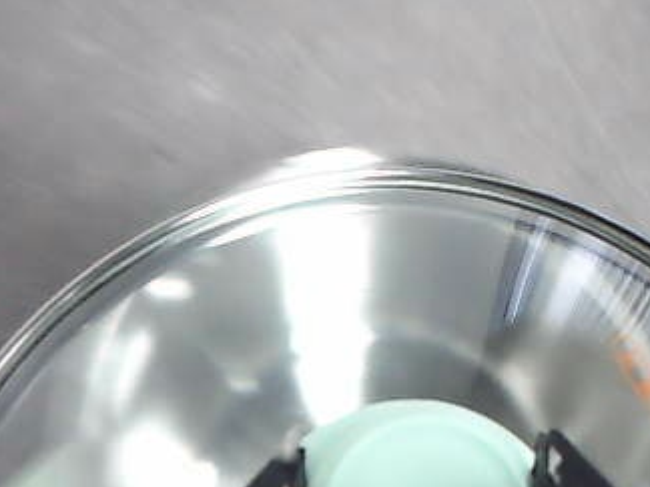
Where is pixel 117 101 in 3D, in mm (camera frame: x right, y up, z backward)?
(-94, 65, -428)

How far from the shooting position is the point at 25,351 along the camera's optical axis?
15.9 centimetres

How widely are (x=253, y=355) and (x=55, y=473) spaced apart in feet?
0.125

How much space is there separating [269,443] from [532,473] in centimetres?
6.4

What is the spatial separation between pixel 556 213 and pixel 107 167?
27.7 cm

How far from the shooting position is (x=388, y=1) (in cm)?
45.9

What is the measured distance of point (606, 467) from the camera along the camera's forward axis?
154 mm

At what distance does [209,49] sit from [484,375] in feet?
1.006

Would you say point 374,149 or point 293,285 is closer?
point 293,285

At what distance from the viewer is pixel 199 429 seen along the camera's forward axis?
164mm

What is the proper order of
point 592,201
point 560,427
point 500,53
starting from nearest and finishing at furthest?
point 560,427 → point 592,201 → point 500,53

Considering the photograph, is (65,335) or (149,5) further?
(149,5)

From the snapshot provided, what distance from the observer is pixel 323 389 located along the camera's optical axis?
6.79 inches

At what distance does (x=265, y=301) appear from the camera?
17.1 centimetres

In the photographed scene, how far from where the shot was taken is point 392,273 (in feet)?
0.577

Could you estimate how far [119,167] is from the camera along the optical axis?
0.413 m

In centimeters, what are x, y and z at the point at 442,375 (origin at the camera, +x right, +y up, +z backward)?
(2.3, -2.6, -17.5)

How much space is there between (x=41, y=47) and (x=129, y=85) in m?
0.046

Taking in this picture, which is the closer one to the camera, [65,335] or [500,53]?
[65,335]

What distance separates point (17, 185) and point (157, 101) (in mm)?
71

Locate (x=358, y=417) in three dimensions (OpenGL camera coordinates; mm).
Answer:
(4, -22, -116)

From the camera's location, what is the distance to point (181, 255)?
168 millimetres

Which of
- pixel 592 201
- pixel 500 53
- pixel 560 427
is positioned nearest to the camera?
pixel 560 427
